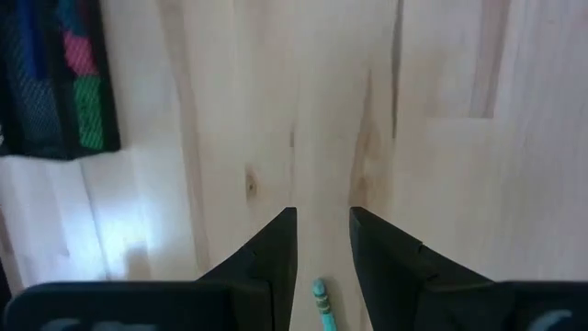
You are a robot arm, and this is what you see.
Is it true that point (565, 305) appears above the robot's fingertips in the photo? no
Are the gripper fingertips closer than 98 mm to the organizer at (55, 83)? no
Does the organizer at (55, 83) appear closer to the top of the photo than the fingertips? yes
